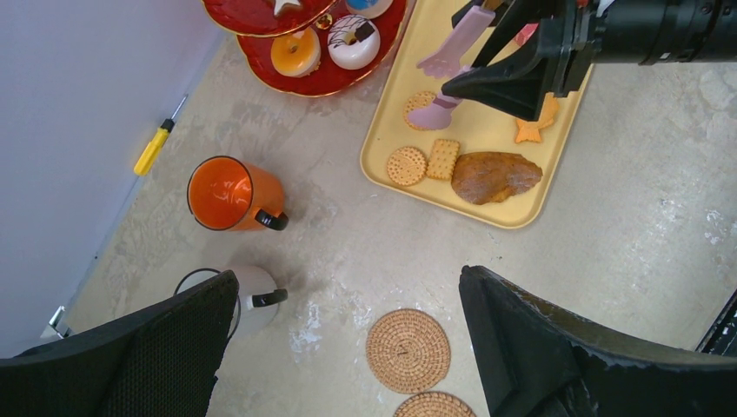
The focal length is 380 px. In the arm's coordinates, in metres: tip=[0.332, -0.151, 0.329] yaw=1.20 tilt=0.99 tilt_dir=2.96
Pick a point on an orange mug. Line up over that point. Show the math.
Orange mug: at (234, 191)
Spot straight below the gripper: (437, 266)
Error right in the image ≈ -0.259 m
Error up in the image ≈ 0.094 m
Image right, in the arm's axes = (cos(yaw), sin(yaw)) = (cos(1.20), sin(1.20)) = (0.362, 0.932)
Image up, in the arm's axes = (-sin(yaw), cos(yaw)) = (-0.932, 0.362)
Move = error right × image right + error up × image up = -0.259 × (0.362, 0.932) + 0.094 × (-0.932, 0.362) = (-0.181, -0.207) m
Target = tip + move = (0.332, -0.151) + (-0.181, -0.207) = (0.151, -0.358) m
Length of the move = √((-0.181)² + (-0.207)²) = 0.275 m
Already lined up (within 0.02 m)? 0.275 ≥ 0.02, so no
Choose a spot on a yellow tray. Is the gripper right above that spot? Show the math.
Yellow tray: at (482, 128)
Spot straight below the gripper: (437, 266)
Error right in the image ≈ 0.057 m
Error up in the image ≈ 0.163 m
Image right, in the arm's axes = (cos(yaw), sin(yaw)) = (cos(1.20), sin(1.20)) = (0.362, 0.932)
Image up, in the arm's axes = (-sin(yaw), cos(yaw)) = (-0.932, 0.362)
Move = error right × image right + error up × image up = 0.057 × (0.362, 0.932) + 0.163 × (-0.932, 0.362) = (-0.131, 0.112) m
Target = tip + move = (0.332, -0.151) + (-0.131, 0.112) = (0.201, -0.039) m
Length of the move = √((-0.131)² + 0.112²) = 0.172 m
Lined up (within 0.02 m)? 0.172 ≥ 0.02, so no
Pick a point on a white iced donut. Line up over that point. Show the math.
White iced donut: at (354, 39)
Spot straight below the gripper: (437, 266)
Error right in the image ≈ -0.093 m
Error up in the image ≈ 0.277 m
Image right, in the arm's axes = (cos(yaw), sin(yaw)) = (cos(1.20), sin(1.20)) = (0.362, 0.932)
Image up, in the arm's axes = (-sin(yaw), cos(yaw)) = (-0.932, 0.362)
Move = error right × image right + error up × image up = -0.093 × (0.362, 0.932) + 0.277 × (-0.932, 0.362) = (-0.292, 0.014) m
Target = tip + move = (0.332, -0.151) + (-0.292, 0.014) = (0.040, -0.137) m
Length of the move = √((-0.292)² + 0.014²) = 0.292 m
Already lined up (within 0.02 m)? 0.292 ≥ 0.02, so no
